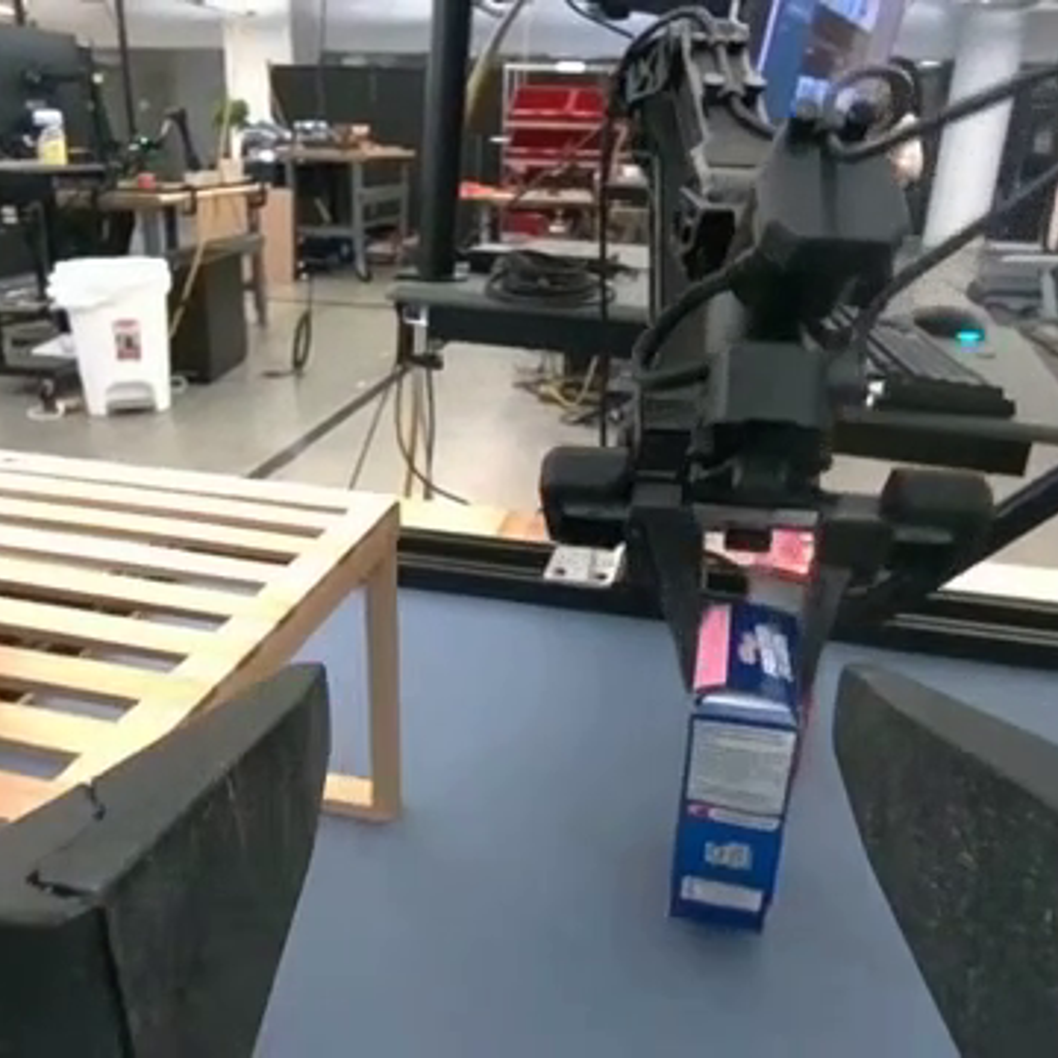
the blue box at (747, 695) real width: 41 mm
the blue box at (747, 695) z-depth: 358 mm
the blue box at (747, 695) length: 132 mm
